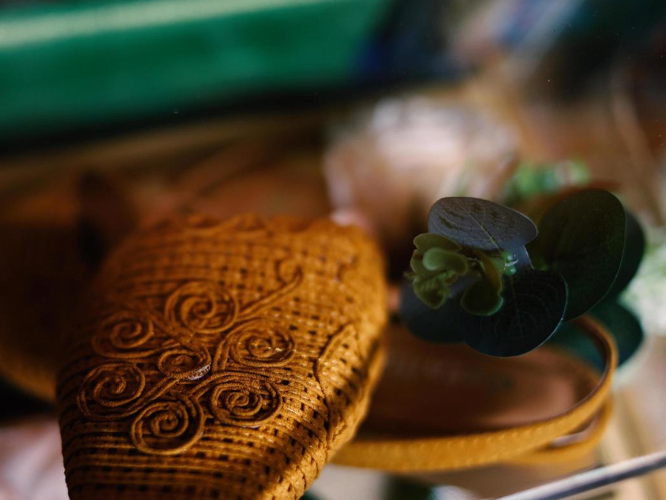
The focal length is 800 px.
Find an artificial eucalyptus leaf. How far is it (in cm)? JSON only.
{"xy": [582, 245], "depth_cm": 25.1}
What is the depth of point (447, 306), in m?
0.252
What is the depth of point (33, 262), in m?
0.340
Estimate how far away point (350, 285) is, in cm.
26.0
